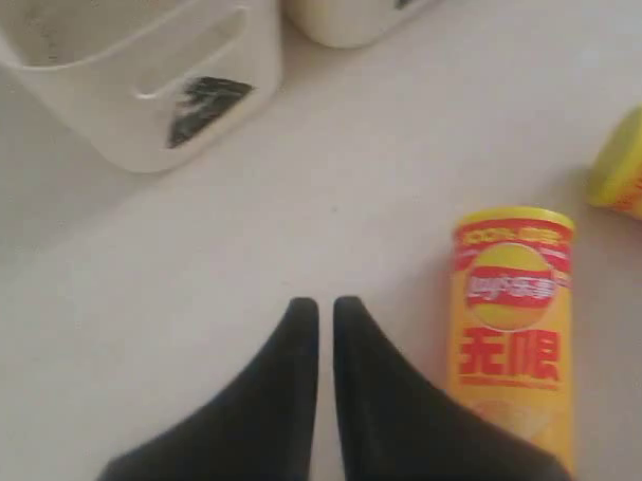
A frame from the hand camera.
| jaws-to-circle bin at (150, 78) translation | 10 cm left, 5 cm up, 21 cm forward |
